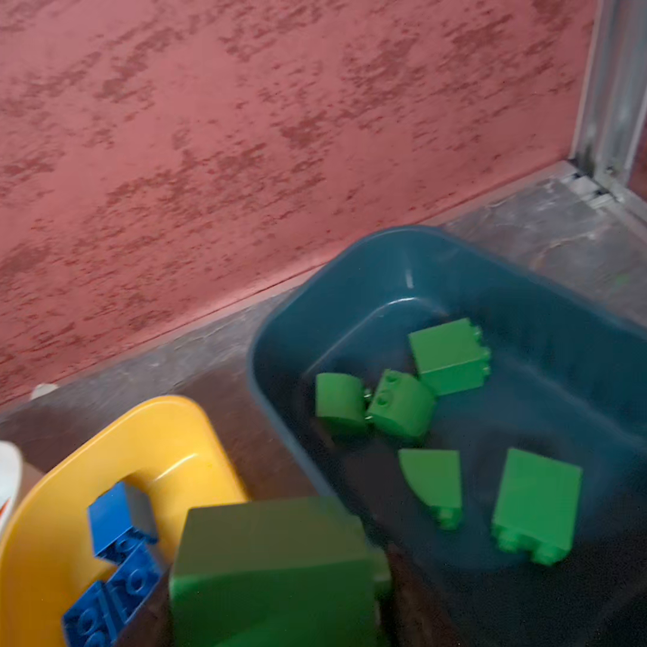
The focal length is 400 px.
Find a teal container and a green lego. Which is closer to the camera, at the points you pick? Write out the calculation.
Teal container: at (645, 595), depth: about 18.4 cm
Green lego: at (274, 595), depth: about 7.2 cm
Depths: 7.2 < 18.4
Answer: green lego
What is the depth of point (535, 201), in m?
0.34
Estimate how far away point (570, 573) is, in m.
0.20
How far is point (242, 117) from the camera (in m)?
0.31
